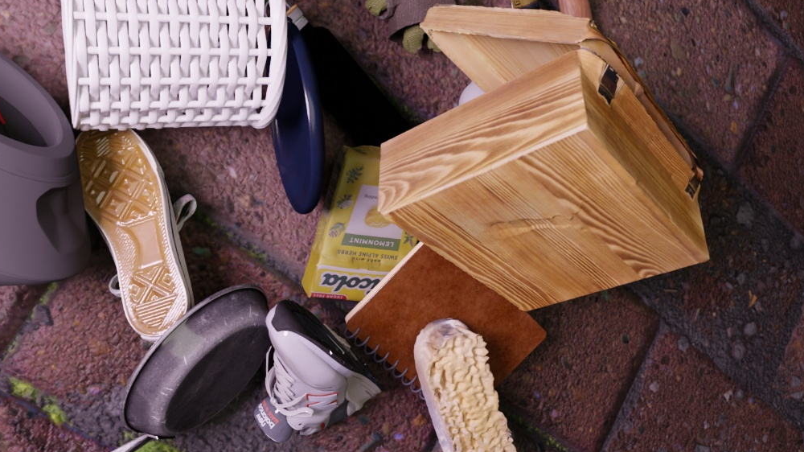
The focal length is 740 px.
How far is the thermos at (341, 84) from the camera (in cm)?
85.2
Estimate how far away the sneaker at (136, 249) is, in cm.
75.5
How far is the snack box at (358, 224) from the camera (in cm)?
84.8
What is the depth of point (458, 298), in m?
0.876
